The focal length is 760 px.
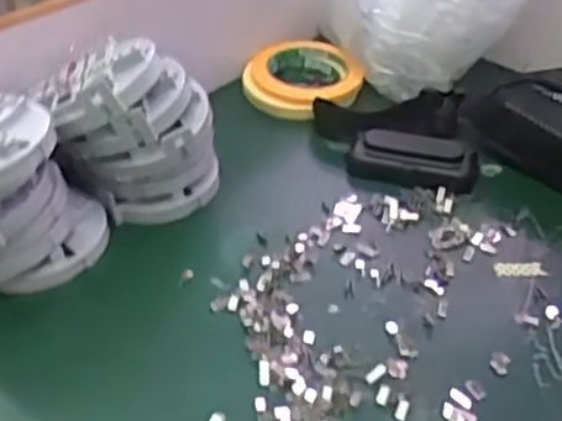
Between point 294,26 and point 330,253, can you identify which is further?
point 294,26

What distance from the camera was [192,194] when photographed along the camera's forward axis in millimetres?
603

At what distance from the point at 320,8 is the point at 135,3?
184 mm

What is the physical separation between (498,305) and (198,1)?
1.425 feet

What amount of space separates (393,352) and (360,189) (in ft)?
0.56

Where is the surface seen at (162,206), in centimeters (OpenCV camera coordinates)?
(-9.0, -0.3, 59.5)

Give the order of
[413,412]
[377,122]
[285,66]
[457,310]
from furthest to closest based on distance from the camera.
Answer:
[285,66]
[377,122]
[457,310]
[413,412]

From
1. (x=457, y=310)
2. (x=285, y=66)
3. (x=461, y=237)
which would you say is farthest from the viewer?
(x=285, y=66)

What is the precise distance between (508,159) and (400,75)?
0.419ft

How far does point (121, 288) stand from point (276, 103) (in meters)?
0.25

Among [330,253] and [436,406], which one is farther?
[330,253]

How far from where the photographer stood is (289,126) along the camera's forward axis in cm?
70.3

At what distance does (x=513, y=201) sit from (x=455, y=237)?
7.0 centimetres

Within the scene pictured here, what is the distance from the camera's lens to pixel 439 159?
24.56 inches

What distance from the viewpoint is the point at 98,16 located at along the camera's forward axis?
748 mm

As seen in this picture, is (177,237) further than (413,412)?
Yes

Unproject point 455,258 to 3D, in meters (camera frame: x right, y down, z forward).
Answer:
(0.131, 0.036, 0.565)

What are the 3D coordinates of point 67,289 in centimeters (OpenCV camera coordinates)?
(-14.7, 5.5, 54.4)

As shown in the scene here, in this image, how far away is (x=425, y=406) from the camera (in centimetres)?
46.2

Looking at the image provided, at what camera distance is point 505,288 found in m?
0.54

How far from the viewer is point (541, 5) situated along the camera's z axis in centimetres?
68.5

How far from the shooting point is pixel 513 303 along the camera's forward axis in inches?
20.82

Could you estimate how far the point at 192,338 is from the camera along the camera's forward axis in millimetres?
513
